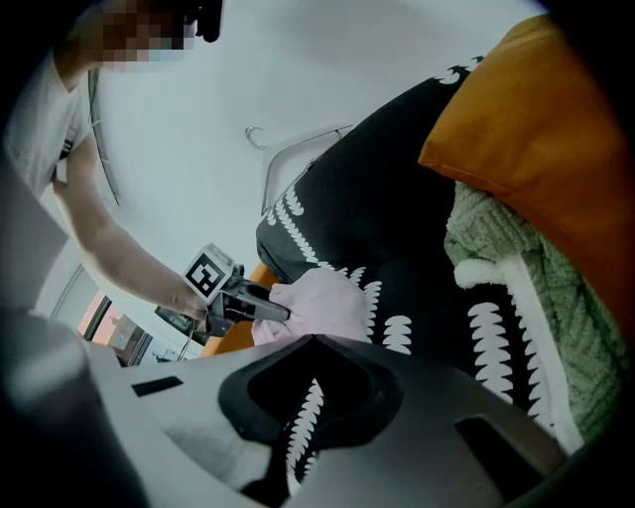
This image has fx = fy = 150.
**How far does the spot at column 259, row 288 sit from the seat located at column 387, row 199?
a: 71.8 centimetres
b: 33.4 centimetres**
b

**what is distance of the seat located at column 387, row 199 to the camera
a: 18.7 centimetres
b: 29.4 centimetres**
b

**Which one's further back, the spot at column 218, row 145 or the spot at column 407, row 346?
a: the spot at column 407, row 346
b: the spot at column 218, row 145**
b

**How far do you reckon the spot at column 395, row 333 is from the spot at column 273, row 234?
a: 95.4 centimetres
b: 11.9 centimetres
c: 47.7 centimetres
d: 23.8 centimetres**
c

